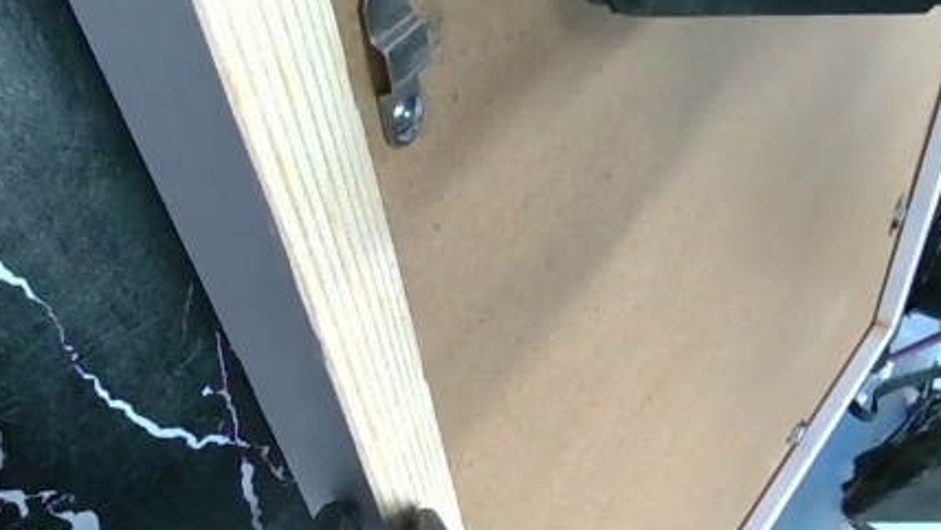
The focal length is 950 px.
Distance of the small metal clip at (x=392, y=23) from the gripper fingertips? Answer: About 0.073 meters straight-line.
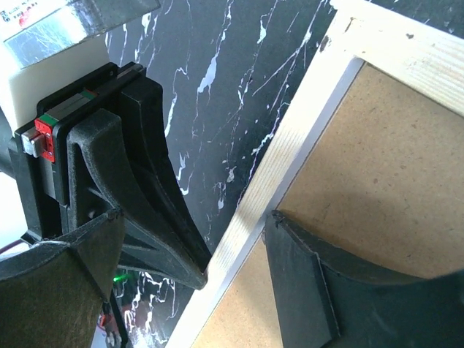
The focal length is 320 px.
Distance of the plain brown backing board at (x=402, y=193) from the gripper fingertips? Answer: About 0.086 meters straight-line.
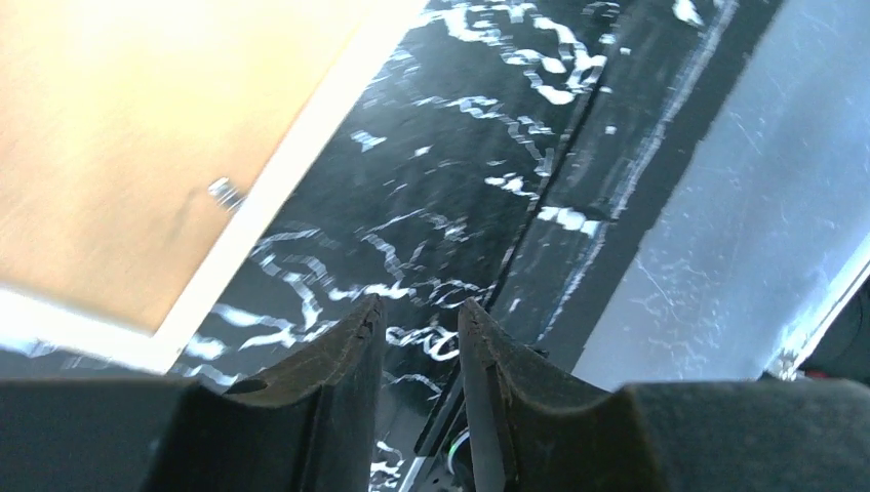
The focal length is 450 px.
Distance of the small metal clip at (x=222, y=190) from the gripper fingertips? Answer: About 0.135 meters straight-line.
